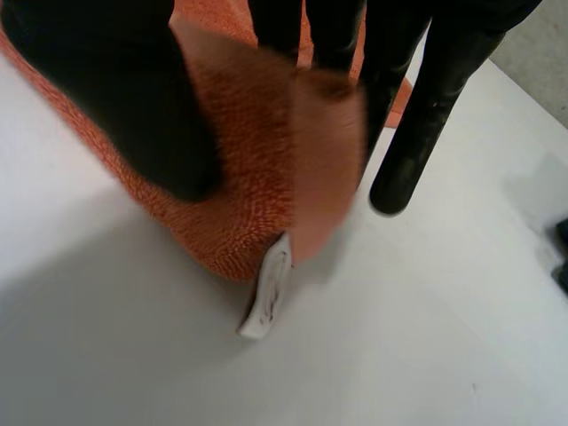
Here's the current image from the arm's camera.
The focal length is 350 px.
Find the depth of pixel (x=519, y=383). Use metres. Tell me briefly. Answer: Along the camera's viewing axis, pixel (x=519, y=383) is 0.196 m out.
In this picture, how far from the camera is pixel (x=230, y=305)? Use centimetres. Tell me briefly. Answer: The camera is separated from pixel (x=230, y=305) by 14.8 cm.
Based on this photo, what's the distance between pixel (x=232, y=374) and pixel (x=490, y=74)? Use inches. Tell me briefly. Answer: Pixel (x=232, y=374) and pixel (x=490, y=74) sit about 23.1 in from each other.
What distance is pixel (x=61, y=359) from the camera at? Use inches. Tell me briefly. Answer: In camera coordinates, pixel (x=61, y=359) has a depth of 4.5 in.
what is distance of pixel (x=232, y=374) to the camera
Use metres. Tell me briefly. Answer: In camera coordinates, pixel (x=232, y=374) has a depth of 0.134 m.
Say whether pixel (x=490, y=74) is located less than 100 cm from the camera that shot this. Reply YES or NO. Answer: YES.
